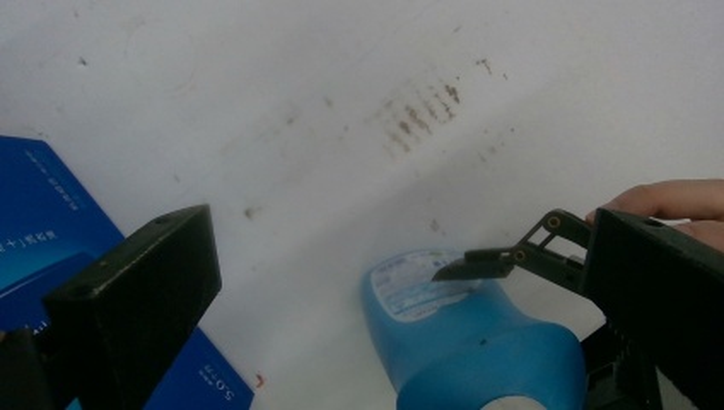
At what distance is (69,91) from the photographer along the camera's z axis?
0.26m

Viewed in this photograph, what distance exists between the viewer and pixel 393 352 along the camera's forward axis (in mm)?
178

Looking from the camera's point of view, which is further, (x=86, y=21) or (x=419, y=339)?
(x=86, y=21)

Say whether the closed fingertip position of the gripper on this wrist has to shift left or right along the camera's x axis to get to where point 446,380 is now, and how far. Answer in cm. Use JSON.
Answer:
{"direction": "right", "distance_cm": 2.4}

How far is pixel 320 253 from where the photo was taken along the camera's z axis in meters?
0.29

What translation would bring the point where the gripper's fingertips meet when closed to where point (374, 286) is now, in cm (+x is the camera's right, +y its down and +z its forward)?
(-0.1, 4.8, 14.0)

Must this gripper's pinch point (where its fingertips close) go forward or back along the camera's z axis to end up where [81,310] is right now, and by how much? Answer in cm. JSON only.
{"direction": "back", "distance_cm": 6.0}

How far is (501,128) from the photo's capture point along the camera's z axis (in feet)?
0.95

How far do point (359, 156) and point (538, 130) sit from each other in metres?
0.14

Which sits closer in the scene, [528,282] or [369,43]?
[369,43]

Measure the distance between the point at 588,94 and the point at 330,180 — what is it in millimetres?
217

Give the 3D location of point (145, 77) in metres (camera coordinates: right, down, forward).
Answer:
(-0.154, -0.091, 0.262)

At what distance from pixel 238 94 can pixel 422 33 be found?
0.14 metres

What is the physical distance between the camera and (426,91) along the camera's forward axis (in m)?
0.28

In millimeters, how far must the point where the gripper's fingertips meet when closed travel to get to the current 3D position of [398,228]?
179

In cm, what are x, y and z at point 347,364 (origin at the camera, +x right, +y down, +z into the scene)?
(-1.2, 12.9, 30.0)

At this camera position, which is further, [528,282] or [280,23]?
[528,282]

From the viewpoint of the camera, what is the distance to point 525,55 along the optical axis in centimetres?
28.6

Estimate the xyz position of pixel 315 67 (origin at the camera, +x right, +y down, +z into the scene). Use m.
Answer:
(-0.035, -0.102, 0.273)

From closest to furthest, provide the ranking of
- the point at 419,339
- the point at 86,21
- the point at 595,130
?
the point at 419,339 → the point at 86,21 → the point at 595,130

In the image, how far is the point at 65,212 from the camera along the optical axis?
23.1 centimetres

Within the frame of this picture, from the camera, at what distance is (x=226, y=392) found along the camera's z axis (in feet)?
0.87

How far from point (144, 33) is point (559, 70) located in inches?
12.22

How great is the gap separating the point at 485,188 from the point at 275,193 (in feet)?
0.54

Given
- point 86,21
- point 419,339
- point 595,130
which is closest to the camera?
point 419,339

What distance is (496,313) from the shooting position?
0.569 feet

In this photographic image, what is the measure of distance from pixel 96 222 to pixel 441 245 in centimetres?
25.0
